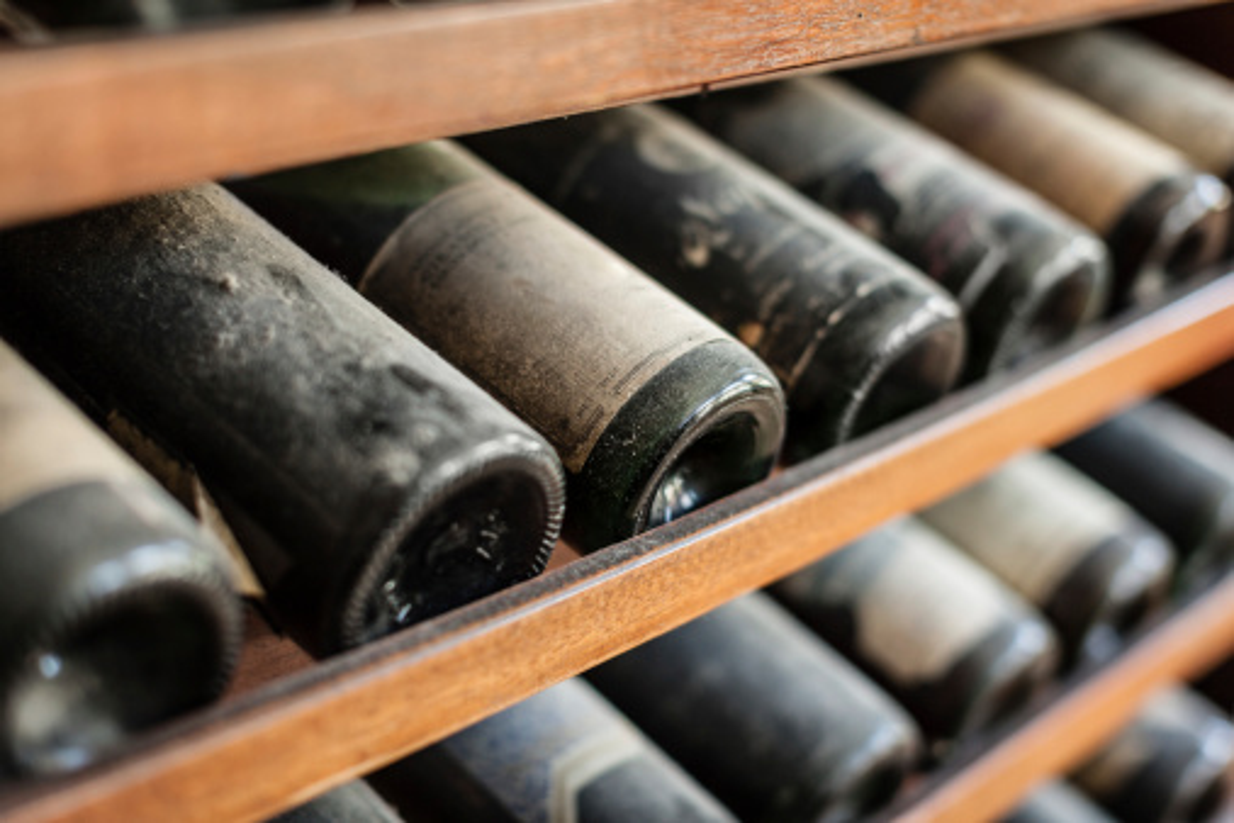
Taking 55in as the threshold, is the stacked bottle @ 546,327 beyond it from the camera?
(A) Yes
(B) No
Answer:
(B)
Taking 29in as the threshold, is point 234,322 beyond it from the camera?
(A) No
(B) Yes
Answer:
(A)
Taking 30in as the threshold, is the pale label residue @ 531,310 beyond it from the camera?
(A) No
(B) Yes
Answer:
(A)
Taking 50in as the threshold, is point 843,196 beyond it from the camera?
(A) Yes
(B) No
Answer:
(B)
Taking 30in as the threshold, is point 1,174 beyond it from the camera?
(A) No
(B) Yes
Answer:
(A)
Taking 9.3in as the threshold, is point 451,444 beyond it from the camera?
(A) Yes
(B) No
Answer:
(A)
